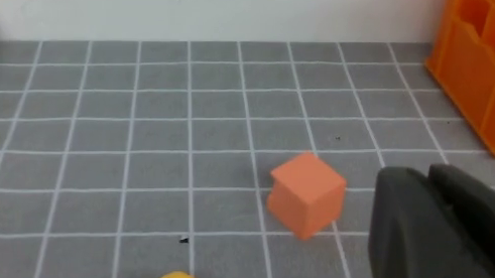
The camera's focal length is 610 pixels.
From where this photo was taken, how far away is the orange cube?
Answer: 0.397 metres
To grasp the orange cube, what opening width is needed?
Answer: 0.052 metres
